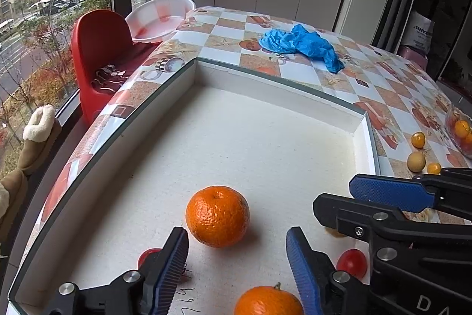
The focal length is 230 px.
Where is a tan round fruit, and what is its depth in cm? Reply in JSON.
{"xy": [417, 162], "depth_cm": 21.5}
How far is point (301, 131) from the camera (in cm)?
23.6
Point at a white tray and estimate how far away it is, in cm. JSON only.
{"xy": [281, 141], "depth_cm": 22.0}
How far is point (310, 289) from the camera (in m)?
0.07
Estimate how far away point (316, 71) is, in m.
0.34
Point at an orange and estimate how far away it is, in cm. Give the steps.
Position in the image: (217, 214)
Endpoints: (185, 216), (249, 216)
Size in pixels = 249 - 185 = 64 px
Real size ≈ 3.7 cm
Distance from the camera = focal length · real size / size in pixels = 230 · 3.7 / 64 = 13.3 cm
